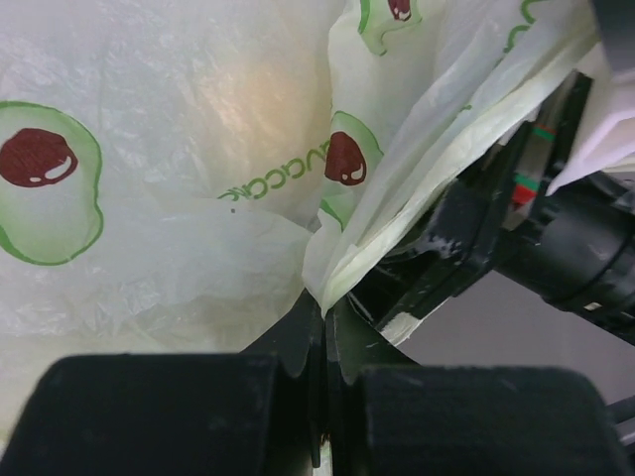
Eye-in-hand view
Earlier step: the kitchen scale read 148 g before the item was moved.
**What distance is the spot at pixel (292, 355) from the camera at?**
around 8.1 centimetres

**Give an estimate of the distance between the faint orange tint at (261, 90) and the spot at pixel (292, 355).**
around 20.3 centimetres

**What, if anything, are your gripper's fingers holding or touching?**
They are pinching the edge of a thin plastic bag with avocados printed on it.

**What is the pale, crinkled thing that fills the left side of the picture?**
It is a thin, translucent plastic bag printed with green and brown avocados.

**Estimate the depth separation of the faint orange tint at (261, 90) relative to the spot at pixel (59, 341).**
around 4.9 centimetres

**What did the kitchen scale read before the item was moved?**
148 g

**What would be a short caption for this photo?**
Gripper pinching an avocado-print plastic bag

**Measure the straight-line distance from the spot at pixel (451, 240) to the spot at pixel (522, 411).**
around 8.3 centimetres

